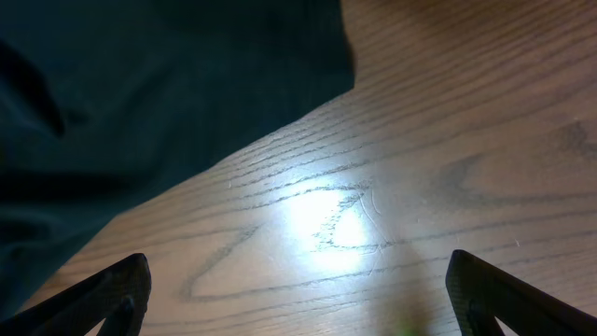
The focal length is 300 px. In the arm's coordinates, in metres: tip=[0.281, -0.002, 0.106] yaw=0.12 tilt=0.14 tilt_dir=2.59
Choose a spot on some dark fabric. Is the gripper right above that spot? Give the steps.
Dark fabric: at (147, 83)
Where the gripper would land: (315, 158)
Error right in the image: about -0.112 m
Error up in the image: about 0.049 m
Image right, in the arm's axes = (cos(yaw), sin(yaw)) = (cos(0.12), sin(0.12)) = (0.993, 0.120)
Image up, in the arm's axes = (-sin(yaw), cos(yaw)) = (-0.120, 0.993)
Move = error right * image right + error up * image up = -0.112 * (0.993, 0.120) + 0.049 * (-0.120, 0.993) = (-0.117, 0.035) m
Goal = tip + move = (0.281, -0.002) + (-0.117, 0.035) = (0.164, 0.033) m
Length of the move = sqrt((-0.117)^2 + 0.035^2) = 0.122 m
Lined up (within 0.02 m)? 0.122 >= 0.02, so no
